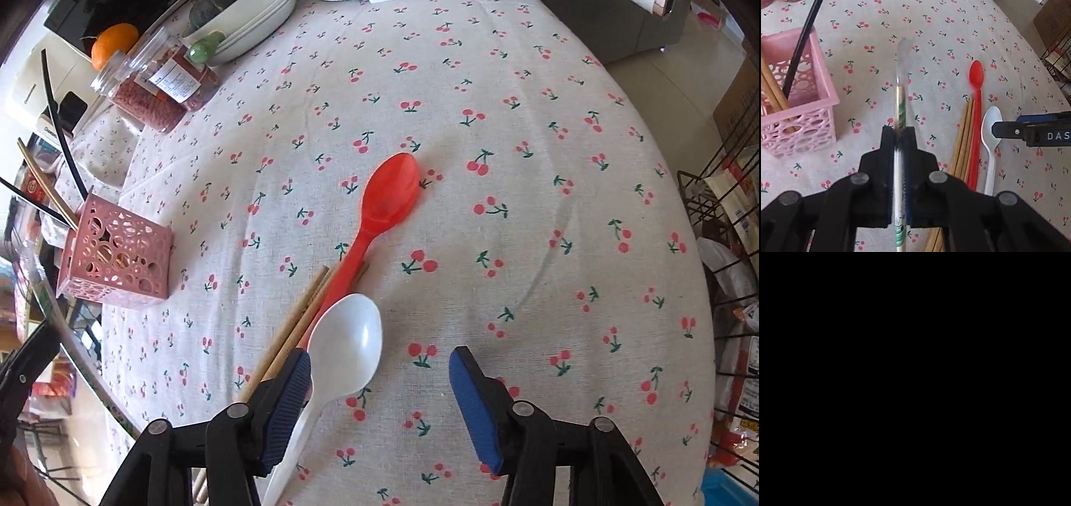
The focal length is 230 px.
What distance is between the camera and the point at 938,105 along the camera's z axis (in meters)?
0.278

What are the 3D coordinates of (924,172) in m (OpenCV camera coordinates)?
(0.003, 0.019, 0.090)

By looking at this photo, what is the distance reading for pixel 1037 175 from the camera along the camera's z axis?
0.275 metres

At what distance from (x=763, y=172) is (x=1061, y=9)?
1.200m

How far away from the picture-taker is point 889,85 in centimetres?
27.0

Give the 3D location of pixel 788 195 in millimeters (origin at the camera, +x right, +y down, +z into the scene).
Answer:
(-45, 28, 70)

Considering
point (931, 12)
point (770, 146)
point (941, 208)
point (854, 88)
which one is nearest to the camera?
point (941, 208)

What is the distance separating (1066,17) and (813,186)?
3.681 feet

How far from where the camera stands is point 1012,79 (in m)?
0.334

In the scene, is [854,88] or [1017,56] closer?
[854,88]

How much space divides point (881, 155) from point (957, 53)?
26.6 centimetres

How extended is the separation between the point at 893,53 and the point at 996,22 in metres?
0.233

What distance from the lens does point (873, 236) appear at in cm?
20.1

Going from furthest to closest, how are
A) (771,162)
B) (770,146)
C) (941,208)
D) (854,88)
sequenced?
1. (854,88)
2. (771,162)
3. (770,146)
4. (941,208)

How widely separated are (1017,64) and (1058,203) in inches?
9.31

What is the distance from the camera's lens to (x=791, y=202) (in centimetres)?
6.8

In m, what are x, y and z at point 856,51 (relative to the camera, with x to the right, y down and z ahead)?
(-0.077, -0.095, 0.274)

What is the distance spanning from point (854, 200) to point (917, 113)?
19.5 cm

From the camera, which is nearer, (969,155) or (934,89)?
(969,155)

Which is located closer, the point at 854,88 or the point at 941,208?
the point at 941,208

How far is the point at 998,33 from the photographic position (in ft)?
1.229

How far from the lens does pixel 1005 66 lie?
343 millimetres

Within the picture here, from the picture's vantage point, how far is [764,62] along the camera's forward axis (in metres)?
0.141
